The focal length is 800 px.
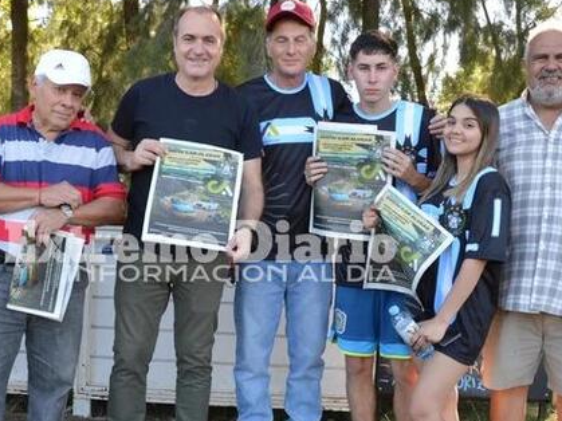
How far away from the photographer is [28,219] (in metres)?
3.07

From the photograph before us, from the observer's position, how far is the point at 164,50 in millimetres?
5506

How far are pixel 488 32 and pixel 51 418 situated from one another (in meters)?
5.16

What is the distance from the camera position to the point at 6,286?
3.09 m

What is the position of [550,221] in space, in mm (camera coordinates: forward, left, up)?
(3391, -1093, -50)

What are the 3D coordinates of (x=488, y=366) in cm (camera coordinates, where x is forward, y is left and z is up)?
(360, -91, -69)

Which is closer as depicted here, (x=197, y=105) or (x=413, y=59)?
(x=197, y=105)

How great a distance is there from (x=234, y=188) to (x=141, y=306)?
65 cm

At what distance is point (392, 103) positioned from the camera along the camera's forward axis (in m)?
3.62

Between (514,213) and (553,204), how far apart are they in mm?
158

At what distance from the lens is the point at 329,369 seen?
4675 mm

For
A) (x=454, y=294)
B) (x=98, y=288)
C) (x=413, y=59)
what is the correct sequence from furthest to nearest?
1. (x=413, y=59)
2. (x=98, y=288)
3. (x=454, y=294)

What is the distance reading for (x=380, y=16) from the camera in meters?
6.92

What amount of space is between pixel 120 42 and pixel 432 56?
2715 millimetres

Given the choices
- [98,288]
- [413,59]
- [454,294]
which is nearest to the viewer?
[454,294]

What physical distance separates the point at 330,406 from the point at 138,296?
1.76m

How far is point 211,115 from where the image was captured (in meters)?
3.36

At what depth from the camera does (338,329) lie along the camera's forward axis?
3621 millimetres

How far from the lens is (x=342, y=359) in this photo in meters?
4.65

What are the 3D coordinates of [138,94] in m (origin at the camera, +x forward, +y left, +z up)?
(3.41, 0.61, 0.50)

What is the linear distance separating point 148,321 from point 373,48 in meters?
1.49

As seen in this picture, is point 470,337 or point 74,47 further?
point 74,47
